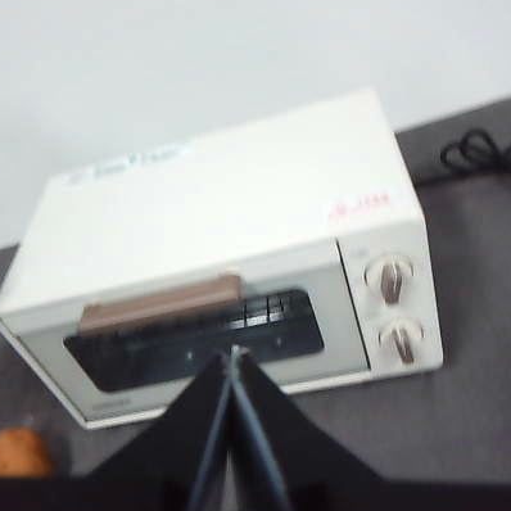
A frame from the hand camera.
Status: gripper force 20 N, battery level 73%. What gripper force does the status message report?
20 N
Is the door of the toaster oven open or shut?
The door of the toaster oven is shut.
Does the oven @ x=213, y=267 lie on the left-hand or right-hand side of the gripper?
Left.
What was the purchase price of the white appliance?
The photo cannot show that.
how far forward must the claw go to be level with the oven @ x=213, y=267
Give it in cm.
29.5 centimeters.
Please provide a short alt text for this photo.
A white toaster oven with two knobs and a brown handle rests on a dark grey surface.
